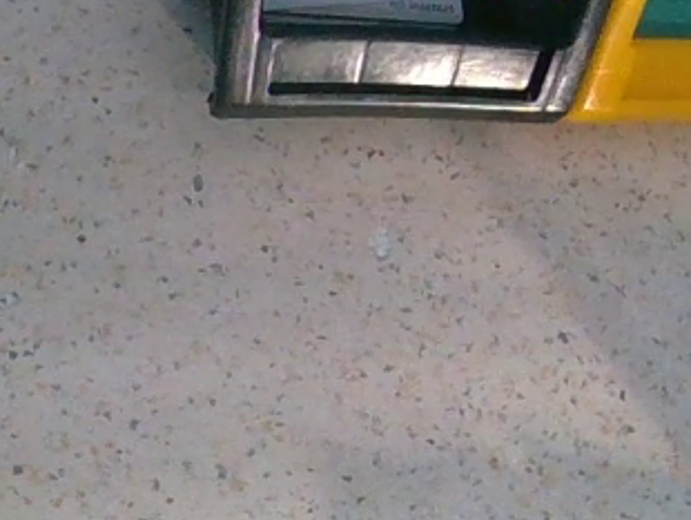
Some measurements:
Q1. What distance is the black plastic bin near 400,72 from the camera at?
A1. approximately 26.3 cm

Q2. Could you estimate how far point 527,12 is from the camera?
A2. approximately 29.8 cm

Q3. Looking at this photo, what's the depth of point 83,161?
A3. approximately 26.2 cm

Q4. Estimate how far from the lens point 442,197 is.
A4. approximately 30.6 cm

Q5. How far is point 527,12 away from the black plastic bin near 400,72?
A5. approximately 6.2 cm

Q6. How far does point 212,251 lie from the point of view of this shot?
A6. approximately 27.0 cm

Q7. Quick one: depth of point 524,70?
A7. approximately 27.9 cm

